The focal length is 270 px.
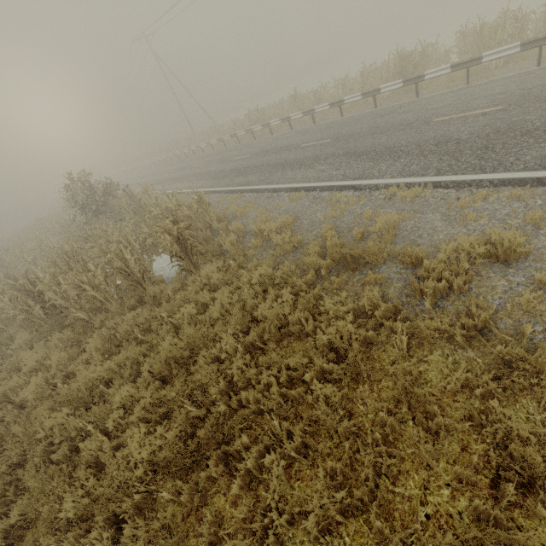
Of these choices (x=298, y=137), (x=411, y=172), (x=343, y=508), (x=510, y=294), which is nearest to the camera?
(x=343, y=508)

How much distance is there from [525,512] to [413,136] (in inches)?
358

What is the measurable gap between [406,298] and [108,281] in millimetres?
9475

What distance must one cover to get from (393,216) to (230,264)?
166 inches

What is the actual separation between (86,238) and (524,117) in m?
15.4

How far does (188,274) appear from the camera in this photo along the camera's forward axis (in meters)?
7.75

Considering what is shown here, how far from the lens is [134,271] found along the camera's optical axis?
23.8ft

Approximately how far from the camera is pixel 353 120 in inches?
508

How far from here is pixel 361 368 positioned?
147 inches

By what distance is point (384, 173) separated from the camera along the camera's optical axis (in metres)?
7.55

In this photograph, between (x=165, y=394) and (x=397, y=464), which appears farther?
(x=165, y=394)

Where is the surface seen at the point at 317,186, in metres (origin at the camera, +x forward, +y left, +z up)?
(8.87, -1.45, 2.81)

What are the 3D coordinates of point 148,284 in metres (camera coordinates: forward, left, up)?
(8.27, 3.78, -0.35)

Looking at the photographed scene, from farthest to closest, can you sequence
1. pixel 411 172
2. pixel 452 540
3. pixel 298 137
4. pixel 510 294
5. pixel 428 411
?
1. pixel 298 137
2. pixel 411 172
3. pixel 510 294
4. pixel 428 411
5. pixel 452 540

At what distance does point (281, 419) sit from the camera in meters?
3.86

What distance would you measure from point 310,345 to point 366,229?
3179 mm

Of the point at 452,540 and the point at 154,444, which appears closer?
the point at 452,540

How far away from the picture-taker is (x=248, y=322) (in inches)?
217

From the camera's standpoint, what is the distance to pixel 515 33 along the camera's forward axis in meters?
10.9

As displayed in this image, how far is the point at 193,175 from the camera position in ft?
61.6

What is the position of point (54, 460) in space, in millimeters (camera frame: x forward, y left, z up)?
(4801, 3848, -3293)

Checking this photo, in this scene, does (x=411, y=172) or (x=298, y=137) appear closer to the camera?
(x=411, y=172)
